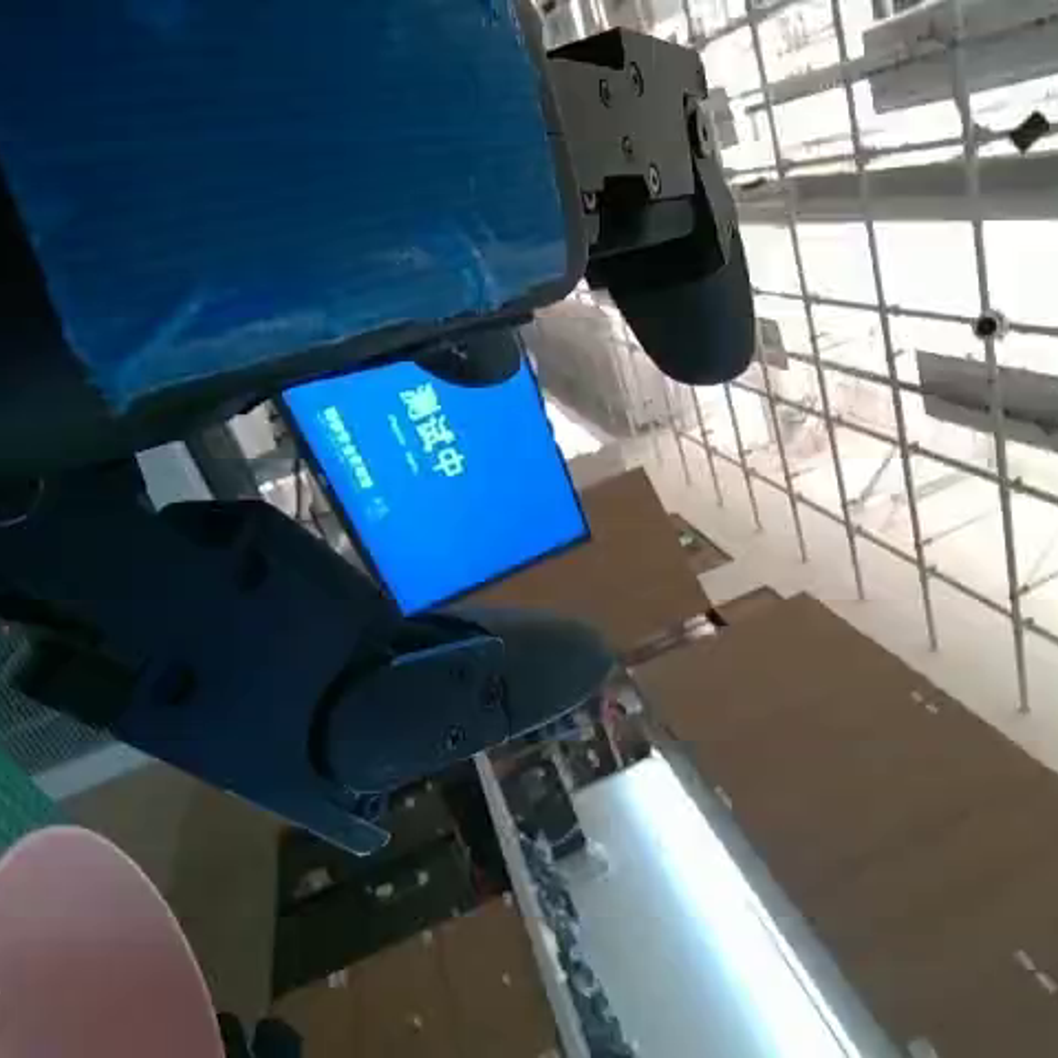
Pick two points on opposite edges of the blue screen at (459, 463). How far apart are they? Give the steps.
True span ~ 35.5 cm
Endpoints: (335, 507), (551, 431)
Span in pixels = sqrt((551 - 335)**2 + (507 - 431)**2) = 229 px
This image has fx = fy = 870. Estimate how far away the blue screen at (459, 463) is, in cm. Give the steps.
Depth = focal length * true span / span in pixels = 870 * 35.5 / 229 = 134.9 cm
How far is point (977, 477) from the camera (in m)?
3.54
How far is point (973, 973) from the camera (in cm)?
212.0
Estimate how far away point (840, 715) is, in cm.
312.5
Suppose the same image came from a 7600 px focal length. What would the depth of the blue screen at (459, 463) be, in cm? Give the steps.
Depth = focal length * true span / span in pixels = 7600 * 35.5 / 229 = 1178.2 cm
